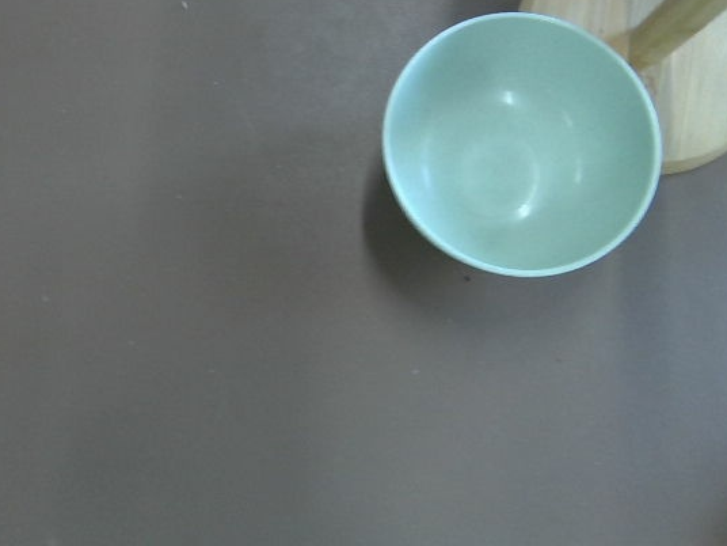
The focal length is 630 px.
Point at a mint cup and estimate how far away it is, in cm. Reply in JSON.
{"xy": [521, 141], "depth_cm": 35.1}
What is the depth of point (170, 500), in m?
0.329
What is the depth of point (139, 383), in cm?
34.0
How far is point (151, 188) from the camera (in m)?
0.360
